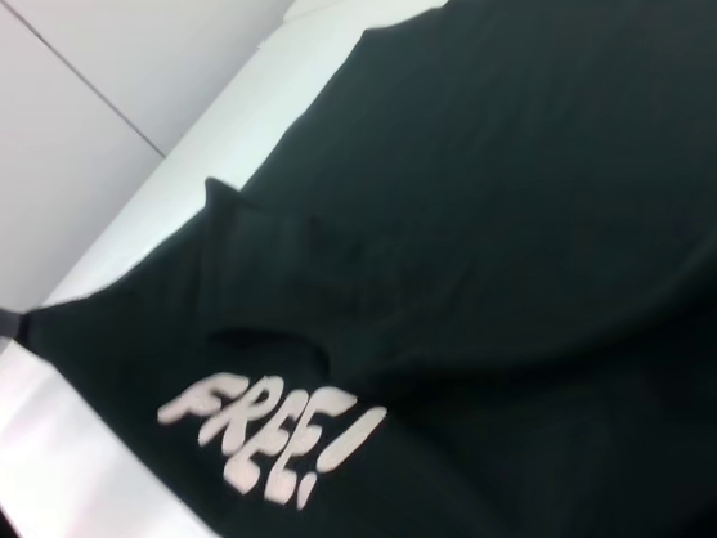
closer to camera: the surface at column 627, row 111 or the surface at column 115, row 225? the surface at column 627, row 111
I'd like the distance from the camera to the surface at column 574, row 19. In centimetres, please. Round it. 48cm
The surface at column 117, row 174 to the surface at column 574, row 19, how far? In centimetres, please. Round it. 66cm
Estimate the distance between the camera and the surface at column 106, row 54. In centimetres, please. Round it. 96cm
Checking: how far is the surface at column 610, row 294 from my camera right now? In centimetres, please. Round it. 32cm
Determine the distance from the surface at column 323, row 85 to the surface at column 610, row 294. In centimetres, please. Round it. 45cm
